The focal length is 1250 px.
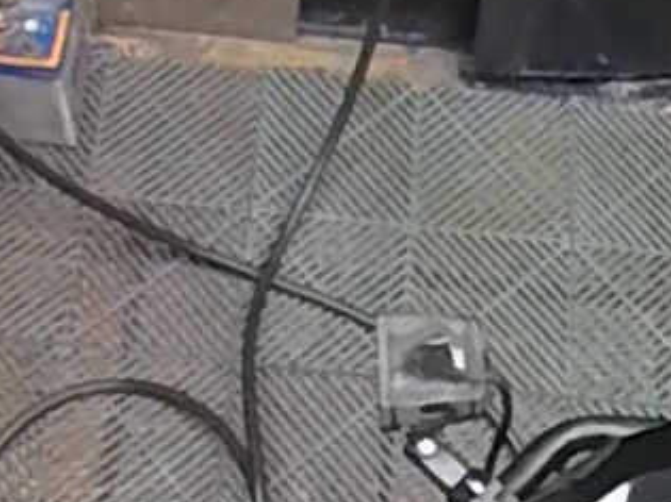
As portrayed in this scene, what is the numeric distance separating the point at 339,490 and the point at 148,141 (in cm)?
50.4

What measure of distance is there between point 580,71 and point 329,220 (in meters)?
0.38

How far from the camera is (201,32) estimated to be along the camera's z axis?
1683 mm

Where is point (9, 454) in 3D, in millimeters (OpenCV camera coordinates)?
(-374, 233, 1424)

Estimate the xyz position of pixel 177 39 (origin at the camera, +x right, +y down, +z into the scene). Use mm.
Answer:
(-210, -282, 1678)

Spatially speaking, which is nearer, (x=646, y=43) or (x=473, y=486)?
(x=473, y=486)

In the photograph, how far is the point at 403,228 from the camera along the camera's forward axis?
61.81 inches

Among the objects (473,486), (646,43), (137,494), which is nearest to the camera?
(473,486)

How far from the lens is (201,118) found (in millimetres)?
1610

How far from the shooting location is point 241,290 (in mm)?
1529

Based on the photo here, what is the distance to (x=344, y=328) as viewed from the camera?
152.0cm

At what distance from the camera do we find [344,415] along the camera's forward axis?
4.861 feet

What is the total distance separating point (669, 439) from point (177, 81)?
1137 mm

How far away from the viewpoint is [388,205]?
158.4cm

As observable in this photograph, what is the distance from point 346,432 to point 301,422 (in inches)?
2.14

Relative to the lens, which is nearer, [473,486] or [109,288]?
[473,486]

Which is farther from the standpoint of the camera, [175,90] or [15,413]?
[175,90]

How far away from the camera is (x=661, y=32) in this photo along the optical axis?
1.56 m

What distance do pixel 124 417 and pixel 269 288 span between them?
235 millimetres

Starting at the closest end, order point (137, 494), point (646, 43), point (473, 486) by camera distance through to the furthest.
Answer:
point (473, 486)
point (137, 494)
point (646, 43)

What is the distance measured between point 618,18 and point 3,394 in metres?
0.86

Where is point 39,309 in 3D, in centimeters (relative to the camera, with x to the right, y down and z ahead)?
(-35.7, 7.1, 150.2)

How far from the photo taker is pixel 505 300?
1.57 m
